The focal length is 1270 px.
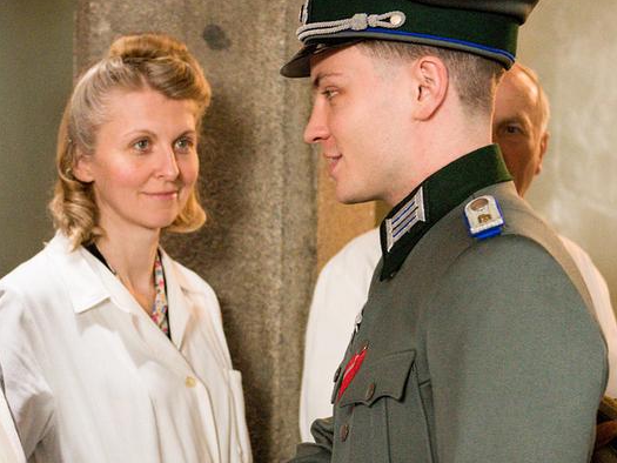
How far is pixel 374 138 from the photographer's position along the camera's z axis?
197 cm

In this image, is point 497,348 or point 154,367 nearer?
point 497,348

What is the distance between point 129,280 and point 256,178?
720 mm

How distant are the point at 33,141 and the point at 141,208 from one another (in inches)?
29.6

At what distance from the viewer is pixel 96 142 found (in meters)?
2.79

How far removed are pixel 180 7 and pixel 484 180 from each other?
1.63 m

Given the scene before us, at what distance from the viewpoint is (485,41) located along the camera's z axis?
6.43 ft

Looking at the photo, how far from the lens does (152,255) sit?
9.43 feet

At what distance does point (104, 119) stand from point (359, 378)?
1135mm

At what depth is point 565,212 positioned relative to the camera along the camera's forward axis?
493cm

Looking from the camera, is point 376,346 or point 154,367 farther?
point 154,367

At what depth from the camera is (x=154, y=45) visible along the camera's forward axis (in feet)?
9.39

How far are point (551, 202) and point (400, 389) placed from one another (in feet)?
10.6

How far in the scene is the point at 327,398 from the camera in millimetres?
2954

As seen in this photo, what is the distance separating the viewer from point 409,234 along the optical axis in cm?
194

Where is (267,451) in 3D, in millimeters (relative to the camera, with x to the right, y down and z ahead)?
(-112, 598, 3428)

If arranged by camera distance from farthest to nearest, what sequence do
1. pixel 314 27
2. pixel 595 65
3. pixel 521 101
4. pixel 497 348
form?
pixel 595 65
pixel 521 101
pixel 314 27
pixel 497 348

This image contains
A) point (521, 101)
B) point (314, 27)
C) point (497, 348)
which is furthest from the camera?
point (521, 101)

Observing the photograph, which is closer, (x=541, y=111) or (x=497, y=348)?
(x=497, y=348)

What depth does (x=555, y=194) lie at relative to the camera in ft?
16.1

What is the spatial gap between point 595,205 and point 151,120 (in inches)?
106

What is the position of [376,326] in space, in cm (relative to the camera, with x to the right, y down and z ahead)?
(10, 14, 193)

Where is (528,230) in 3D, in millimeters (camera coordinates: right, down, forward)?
(296, 0, 1754)
